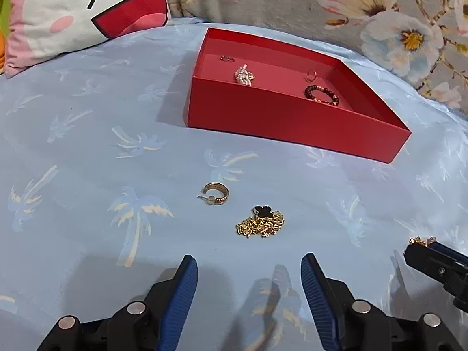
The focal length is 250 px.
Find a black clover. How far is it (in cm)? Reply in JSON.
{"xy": [262, 221], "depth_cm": 16.4}
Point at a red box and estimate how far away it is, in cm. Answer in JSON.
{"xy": [287, 121], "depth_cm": 22.1}
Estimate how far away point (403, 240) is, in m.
0.188
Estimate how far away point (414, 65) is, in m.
0.486
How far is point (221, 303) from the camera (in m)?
0.123
